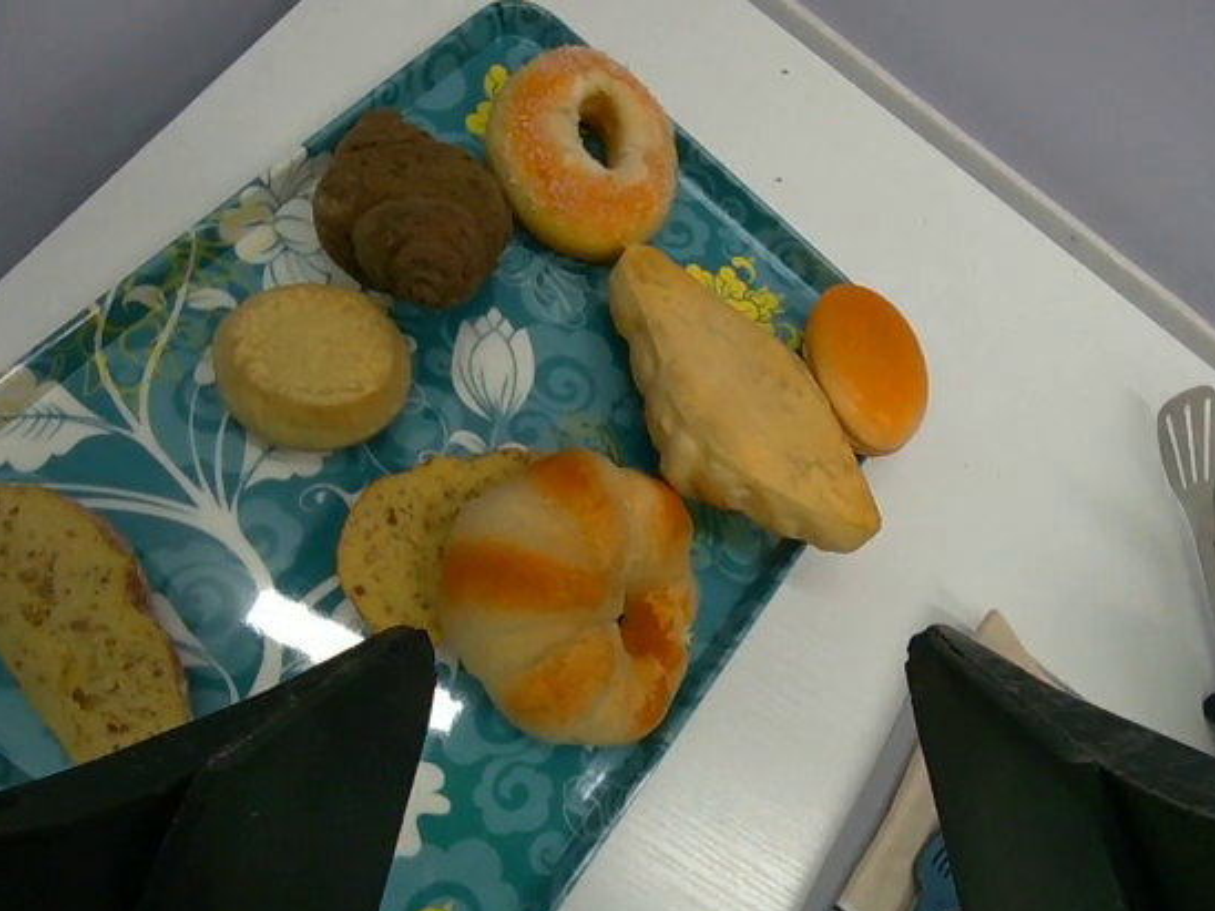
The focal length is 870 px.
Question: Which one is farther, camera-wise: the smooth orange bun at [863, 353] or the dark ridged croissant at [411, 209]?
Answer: smooth orange bun

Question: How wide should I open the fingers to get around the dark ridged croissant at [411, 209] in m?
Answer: 0.07

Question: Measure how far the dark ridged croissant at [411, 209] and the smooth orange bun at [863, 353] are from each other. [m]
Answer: 0.19

